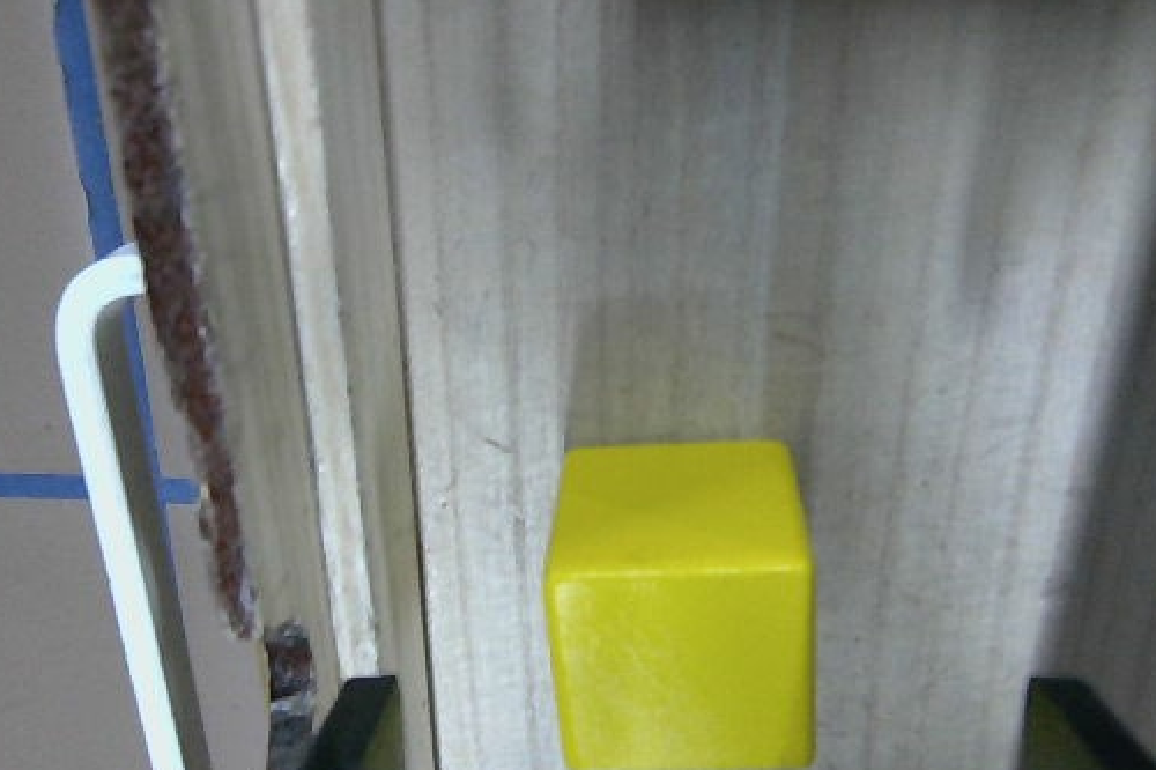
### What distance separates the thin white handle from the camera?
18.9 cm

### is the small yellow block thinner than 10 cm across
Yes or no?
yes

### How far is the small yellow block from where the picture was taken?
19.0 cm

